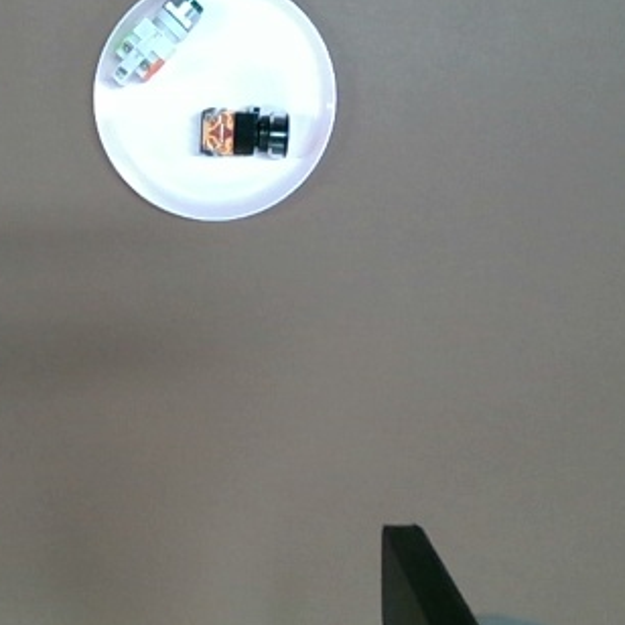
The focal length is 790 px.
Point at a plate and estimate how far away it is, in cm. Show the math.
Pixel: (252, 51)
Opposite edges: (94, 97), (335, 97)
Apparent size = 335 - 94 = 241 px
True size ≈ 18.5 cm
Depth = focal length × true size / apparent size = 790 × 18.5 / 241 = 60.6 cm
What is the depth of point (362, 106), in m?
0.612
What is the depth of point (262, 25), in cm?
59.6
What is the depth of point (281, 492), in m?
0.674
